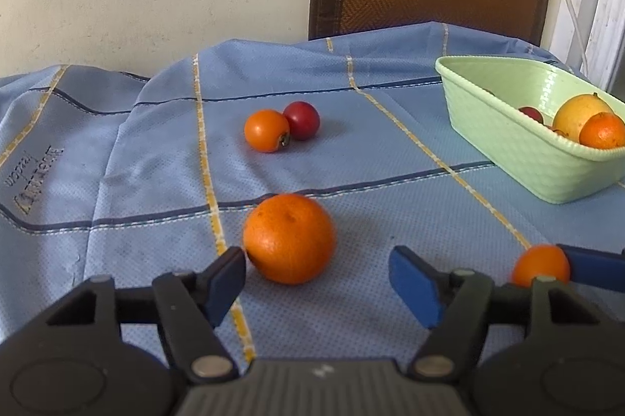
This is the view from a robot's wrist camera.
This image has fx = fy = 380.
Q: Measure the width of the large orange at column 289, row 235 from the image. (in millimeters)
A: Probably around 38 millimeters.
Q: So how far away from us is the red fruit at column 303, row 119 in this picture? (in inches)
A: The camera is 10.2 inches from the red fruit at column 303, row 119.
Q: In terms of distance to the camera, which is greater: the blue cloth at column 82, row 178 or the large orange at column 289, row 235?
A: That's the blue cloth.
